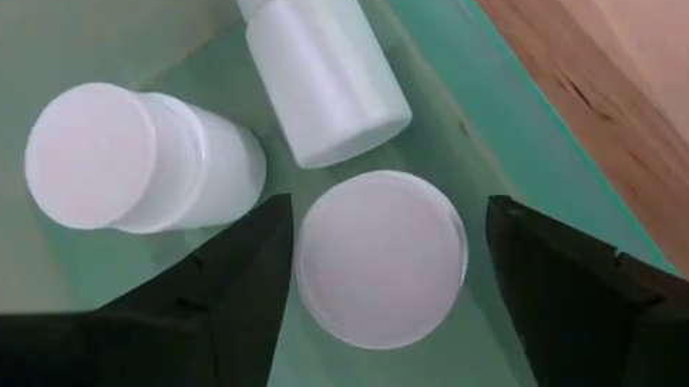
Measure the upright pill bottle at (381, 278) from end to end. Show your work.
True span ≈ 3.6 cm
Edges: (381, 171), (381, 349)
Span in pixels = 349 − 171 = 178 px
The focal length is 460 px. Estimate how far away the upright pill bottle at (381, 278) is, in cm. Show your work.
Distance = focal length × true span ÷ span in pixels = 460 × 3.6 ÷ 178 = 9.3 cm
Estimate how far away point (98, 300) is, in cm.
18.0
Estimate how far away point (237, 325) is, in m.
0.068
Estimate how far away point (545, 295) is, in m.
0.080
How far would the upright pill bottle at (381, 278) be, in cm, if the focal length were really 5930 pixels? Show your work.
Distance = focal length × true span ÷ span in pixels = 5930 × 3.6 ÷ 178 = 119.9 cm
